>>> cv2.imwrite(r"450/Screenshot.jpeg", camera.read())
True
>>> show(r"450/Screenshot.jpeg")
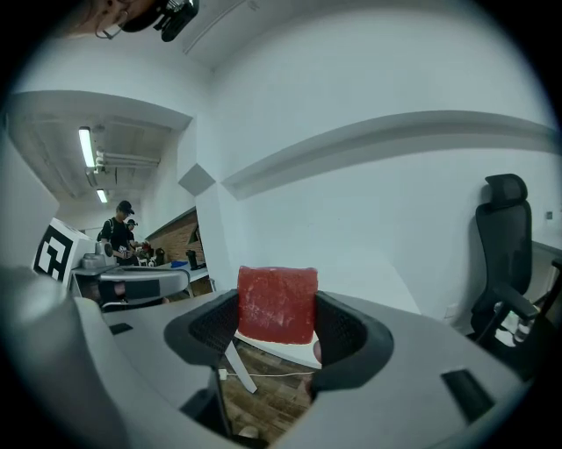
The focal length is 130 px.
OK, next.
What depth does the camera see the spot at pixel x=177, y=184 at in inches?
58.6

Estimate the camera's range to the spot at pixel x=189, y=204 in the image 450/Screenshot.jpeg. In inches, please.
52.6

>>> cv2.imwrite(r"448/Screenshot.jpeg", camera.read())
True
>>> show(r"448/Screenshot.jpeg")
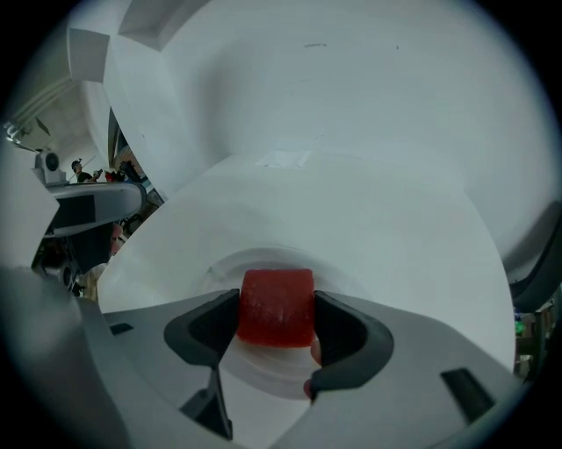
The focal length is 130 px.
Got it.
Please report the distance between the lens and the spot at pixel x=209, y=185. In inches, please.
12.6

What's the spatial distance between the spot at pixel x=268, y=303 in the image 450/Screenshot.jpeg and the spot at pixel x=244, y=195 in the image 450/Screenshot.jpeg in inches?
40.5

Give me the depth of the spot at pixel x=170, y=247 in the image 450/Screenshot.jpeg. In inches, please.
89.5

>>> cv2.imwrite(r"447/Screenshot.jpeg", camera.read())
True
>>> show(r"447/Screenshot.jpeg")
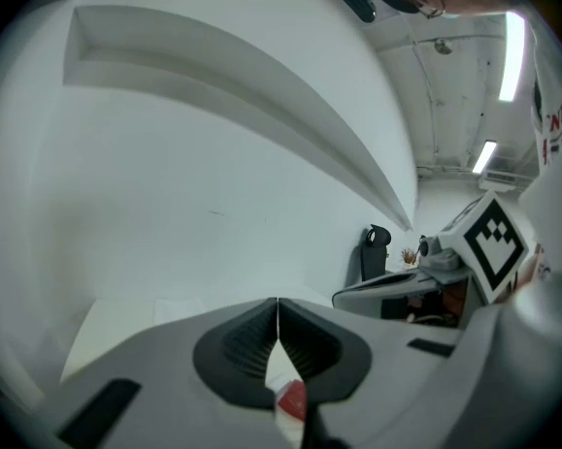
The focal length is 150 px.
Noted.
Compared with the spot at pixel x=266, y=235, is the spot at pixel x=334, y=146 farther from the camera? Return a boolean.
True

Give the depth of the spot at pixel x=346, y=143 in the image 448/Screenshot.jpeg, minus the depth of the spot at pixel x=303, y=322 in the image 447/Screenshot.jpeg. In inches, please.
8.3

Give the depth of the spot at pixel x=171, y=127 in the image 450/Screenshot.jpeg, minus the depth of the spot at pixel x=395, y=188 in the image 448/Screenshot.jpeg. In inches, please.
25.7

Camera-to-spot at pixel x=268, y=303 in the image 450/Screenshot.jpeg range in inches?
3.8

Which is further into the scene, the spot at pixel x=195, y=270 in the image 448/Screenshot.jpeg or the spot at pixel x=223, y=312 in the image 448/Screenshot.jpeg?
spot at pixel x=195, y=270 in the image 448/Screenshot.jpeg

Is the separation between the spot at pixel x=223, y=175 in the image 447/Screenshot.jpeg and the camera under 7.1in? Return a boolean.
False

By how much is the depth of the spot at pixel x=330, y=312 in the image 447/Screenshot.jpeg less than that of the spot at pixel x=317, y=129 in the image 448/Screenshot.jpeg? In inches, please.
8.5

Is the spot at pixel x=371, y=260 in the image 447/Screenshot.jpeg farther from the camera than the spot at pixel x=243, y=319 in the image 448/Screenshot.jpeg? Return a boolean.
True

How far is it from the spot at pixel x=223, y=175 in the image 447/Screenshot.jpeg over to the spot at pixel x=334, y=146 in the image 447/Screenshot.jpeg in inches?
23.3

